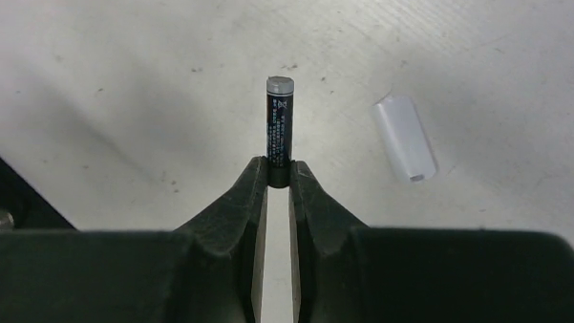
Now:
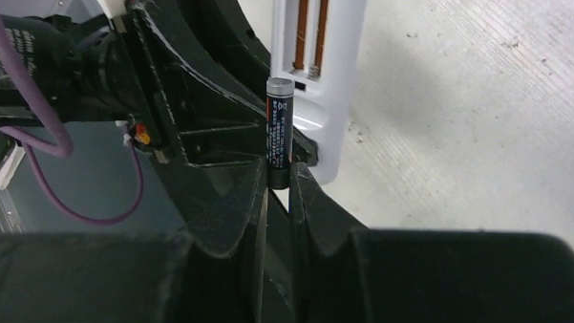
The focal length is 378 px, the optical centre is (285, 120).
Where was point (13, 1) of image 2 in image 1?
out of view
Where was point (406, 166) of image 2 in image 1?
hidden
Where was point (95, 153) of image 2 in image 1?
out of view
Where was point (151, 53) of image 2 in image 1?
out of view
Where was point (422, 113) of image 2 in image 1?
[227, 151]
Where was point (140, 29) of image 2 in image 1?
out of view
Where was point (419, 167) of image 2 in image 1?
hidden
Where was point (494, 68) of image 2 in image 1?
hidden
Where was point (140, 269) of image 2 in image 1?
on the gripper
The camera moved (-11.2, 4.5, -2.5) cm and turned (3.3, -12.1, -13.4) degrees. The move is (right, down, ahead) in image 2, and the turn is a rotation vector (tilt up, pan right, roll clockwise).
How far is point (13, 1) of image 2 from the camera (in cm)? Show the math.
Match in image 1: out of view, so can't triangulate
Depth ≈ 59.2 cm
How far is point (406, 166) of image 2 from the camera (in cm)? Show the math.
Match in image 1: hidden, so can't triangulate
Depth ≈ 34.4 cm
